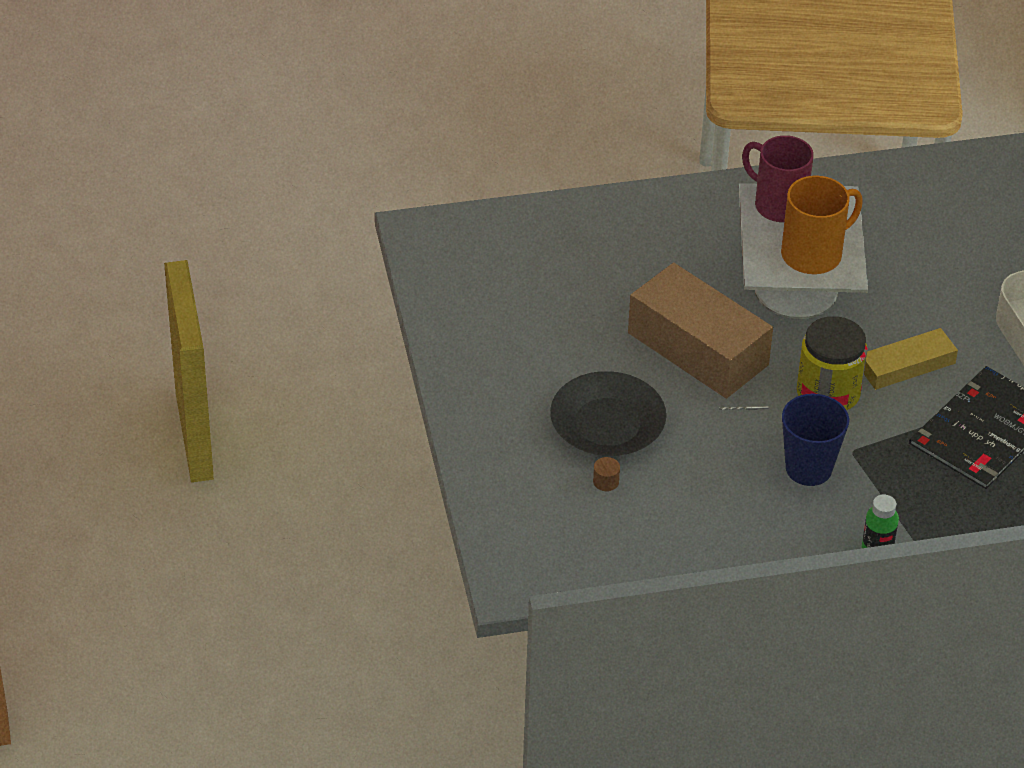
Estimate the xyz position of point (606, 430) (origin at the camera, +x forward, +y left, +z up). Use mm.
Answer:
(4142, -129, -64)

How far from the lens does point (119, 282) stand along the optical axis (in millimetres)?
5530

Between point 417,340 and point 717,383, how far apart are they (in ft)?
1.403

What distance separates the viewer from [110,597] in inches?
197.44

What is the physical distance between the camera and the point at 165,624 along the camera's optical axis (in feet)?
16.330

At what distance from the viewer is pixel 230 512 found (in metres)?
5.149

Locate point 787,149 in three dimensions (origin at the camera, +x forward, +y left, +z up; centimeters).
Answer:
(427.8, -38.9, 33.1)

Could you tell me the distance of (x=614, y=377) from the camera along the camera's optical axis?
13.752ft

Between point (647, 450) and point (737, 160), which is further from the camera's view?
point (737, 160)

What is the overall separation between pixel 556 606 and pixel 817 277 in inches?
39.87

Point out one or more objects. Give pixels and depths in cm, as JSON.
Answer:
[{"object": "jar", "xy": [833, 360], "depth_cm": 410.0}, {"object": "mug", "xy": [817, 223], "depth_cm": 414.1}]

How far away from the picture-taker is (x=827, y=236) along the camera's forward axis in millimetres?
4161

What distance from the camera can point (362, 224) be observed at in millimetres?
5649

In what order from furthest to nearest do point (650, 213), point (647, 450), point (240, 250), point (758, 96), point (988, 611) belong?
point (240, 250) → point (758, 96) → point (650, 213) → point (647, 450) → point (988, 611)

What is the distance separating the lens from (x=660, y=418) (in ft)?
13.580

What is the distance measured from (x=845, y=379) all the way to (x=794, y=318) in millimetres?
204

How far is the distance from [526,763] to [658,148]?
8.019ft

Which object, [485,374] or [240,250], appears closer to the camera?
[485,374]
